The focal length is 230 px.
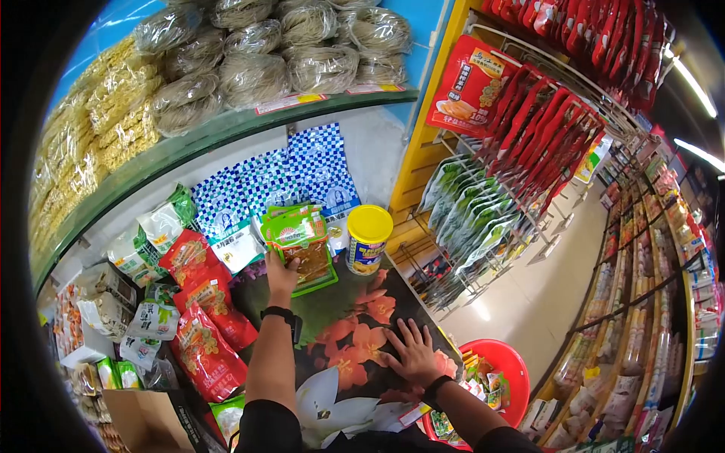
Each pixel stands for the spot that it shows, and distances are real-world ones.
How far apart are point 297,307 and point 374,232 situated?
290mm

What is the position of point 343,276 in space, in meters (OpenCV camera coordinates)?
(-0.106, 0.133, 0.634)

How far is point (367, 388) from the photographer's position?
47.2cm

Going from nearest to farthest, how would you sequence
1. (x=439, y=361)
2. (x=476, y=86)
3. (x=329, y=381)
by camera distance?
(x=476, y=86), (x=329, y=381), (x=439, y=361)

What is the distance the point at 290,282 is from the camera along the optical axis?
0.507 metres

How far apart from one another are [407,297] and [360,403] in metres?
0.320

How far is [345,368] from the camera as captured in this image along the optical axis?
0.487 metres

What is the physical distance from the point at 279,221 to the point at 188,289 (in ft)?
1.160

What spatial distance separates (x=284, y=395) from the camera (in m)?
0.280

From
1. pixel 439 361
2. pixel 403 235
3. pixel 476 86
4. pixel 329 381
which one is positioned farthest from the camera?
pixel 403 235

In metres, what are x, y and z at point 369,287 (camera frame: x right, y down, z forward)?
(-0.032, 0.164, 0.628)

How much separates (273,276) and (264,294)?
0.135 m

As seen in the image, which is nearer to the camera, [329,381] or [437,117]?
[437,117]

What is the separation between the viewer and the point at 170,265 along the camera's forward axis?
485 mm

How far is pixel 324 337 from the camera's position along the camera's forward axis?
525mm

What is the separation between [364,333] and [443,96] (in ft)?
1.797

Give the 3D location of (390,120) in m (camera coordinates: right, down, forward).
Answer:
(0.019, -0.219, 0.437)

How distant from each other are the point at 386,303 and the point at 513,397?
821 millimetres

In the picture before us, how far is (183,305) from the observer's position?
43.1 centimetres

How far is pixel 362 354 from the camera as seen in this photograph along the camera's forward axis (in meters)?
0.521

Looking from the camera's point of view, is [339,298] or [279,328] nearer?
[279,328]

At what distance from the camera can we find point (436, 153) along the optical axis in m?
0.471

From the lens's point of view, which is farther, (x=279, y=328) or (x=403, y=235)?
(x=403, y=235)
